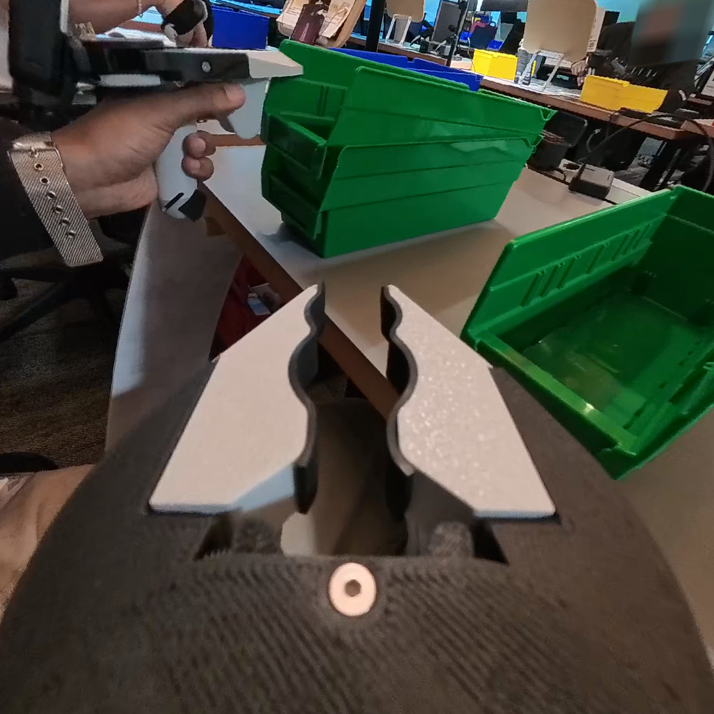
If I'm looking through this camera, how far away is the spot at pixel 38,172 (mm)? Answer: 229 millimeters
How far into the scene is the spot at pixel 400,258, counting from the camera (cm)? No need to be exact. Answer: 37 centimeters
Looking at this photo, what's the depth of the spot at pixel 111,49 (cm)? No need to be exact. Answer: 21 centimeters
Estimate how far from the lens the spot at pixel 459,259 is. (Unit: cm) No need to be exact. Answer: 39 centimeters
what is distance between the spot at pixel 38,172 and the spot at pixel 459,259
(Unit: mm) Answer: 341 millimeters
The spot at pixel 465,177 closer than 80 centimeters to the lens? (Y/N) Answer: Y
